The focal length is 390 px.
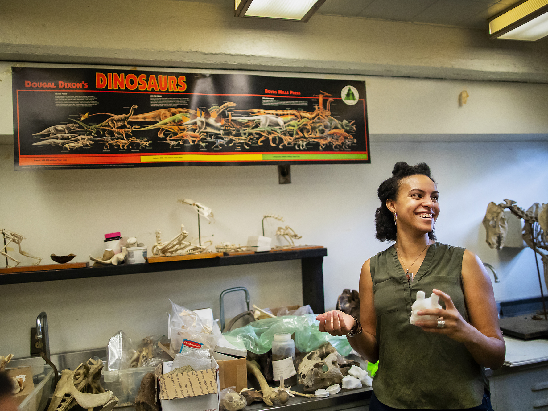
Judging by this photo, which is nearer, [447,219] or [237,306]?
[237,306]

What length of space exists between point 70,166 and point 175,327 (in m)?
1.08

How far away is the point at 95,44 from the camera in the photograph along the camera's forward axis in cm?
215

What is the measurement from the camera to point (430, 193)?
5.04 feet

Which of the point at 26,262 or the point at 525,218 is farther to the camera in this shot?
the point at 525,218

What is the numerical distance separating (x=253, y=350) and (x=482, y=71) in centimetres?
252

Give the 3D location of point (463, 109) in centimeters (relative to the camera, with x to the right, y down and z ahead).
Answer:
(144, -73, 300)

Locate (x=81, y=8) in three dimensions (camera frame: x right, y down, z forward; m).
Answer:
(-1.07, -1.10, 2.14)

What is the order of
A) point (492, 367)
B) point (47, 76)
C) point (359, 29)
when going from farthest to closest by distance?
point (359, 29) > point (47, 76) > point (492, 367)

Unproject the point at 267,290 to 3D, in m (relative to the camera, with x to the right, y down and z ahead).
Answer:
(-0.05, 0.60, 2.74)

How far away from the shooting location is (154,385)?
5.74 feet

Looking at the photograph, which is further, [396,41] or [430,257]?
[396,41]

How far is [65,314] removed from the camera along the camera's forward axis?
236 centimetres

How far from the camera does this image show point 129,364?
202 centimetres

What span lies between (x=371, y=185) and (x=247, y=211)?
103 centimetres

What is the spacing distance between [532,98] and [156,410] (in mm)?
3467

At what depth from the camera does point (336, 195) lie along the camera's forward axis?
2977 millimetres

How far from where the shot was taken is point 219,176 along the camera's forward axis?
2.69m

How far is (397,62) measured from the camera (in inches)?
106

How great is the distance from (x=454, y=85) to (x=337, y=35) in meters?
1.06

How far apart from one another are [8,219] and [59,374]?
3.20 ft

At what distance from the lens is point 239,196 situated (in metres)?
2.73

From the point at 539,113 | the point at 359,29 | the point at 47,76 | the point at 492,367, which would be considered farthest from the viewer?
the point at 539,113
